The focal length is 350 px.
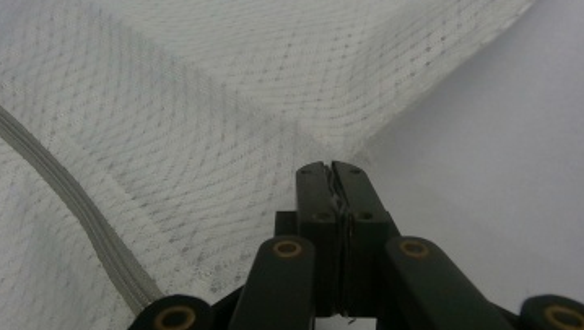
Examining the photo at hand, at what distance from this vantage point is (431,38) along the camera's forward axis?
0.443ft

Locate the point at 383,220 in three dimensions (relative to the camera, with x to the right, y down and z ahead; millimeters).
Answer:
(20, 12, 76)

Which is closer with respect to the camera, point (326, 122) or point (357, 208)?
point (357, 208)

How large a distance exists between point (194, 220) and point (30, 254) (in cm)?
6.3

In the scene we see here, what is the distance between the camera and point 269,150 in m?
0.143

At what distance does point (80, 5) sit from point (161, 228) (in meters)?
0.134

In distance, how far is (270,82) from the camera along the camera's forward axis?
0.512ft

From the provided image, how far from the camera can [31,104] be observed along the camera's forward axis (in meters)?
0.175

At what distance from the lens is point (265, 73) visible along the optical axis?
0.522 ft

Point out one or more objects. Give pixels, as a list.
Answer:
- mesh bag (196, 124)
- zipper band (59, 184)

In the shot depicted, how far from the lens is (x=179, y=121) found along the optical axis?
0.162 meters

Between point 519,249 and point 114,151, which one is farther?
point 114,151

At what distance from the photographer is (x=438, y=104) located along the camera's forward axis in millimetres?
153

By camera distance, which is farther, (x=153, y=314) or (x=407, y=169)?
(x=407, y=169)

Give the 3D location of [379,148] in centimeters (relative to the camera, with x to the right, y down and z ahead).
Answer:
(3.5, -0.6, 13.9)

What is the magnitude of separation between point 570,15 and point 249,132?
0.161 m

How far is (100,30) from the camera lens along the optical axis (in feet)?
0.594

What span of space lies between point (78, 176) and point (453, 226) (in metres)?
0.156
